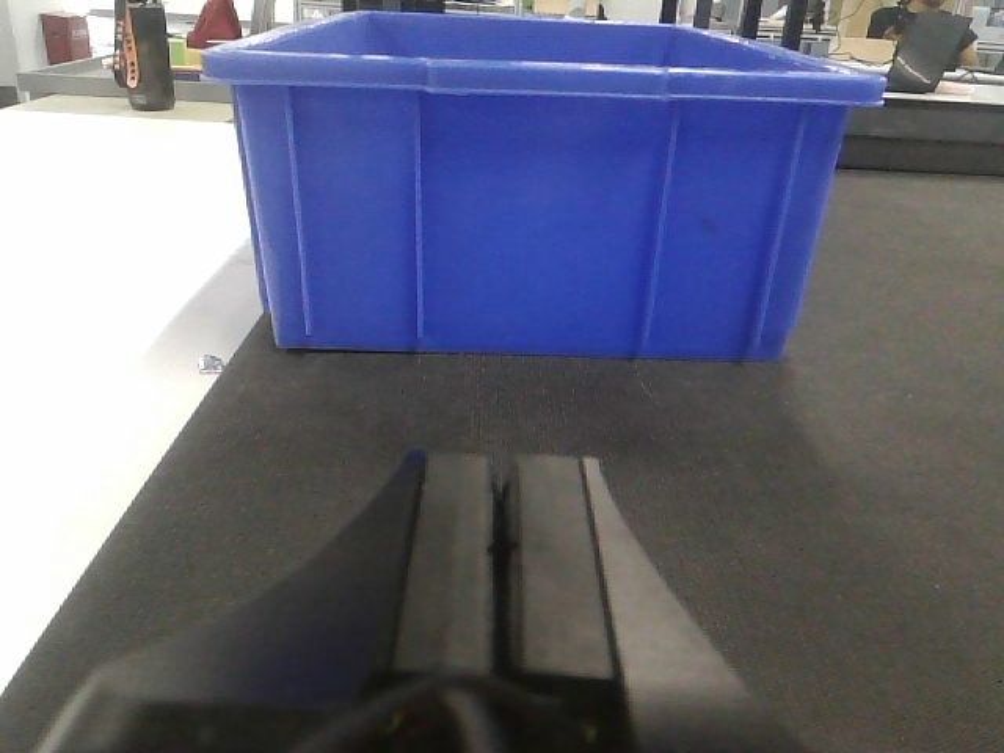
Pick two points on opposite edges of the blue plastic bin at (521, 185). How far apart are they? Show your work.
True size ≈ 32.1 cm
Edges: (244, 177), (826, 195)
Size in the image = √((826 − 244)² + (195 − 177)²) = 582 px
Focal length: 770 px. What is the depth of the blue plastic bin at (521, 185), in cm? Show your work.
Distance = focal length × true size ÷ size in the image = 770 × 32.1 ÷ 582 = 42.5 cm
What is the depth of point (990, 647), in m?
0.28
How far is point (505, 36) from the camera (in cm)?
77.6
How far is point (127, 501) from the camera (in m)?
0.38
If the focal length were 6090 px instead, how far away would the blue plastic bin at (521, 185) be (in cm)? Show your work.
Distance = focal length × true size ÷ size in the image = 6090 × 32.1 ÷ 582 = 335.9 cm
